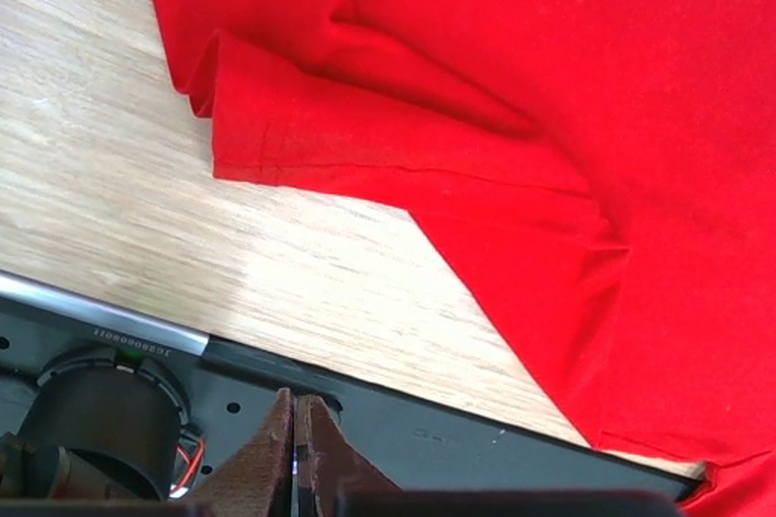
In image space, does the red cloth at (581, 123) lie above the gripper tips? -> yes
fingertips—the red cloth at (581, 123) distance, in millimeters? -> 160 mm
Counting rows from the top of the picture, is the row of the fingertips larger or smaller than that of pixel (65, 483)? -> smaller
